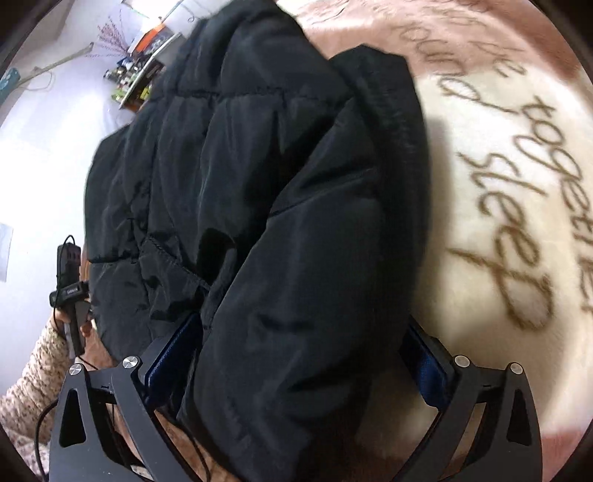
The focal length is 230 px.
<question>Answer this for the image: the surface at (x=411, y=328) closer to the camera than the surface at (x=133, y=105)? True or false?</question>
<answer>True</answer>
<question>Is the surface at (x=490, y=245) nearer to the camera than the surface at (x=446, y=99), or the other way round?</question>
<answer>surface at (x=490, y=245)</answer>
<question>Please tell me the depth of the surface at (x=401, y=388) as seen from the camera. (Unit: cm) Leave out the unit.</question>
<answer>8.6</answer>
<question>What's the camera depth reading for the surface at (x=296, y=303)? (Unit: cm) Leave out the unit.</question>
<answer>6.4</answer>
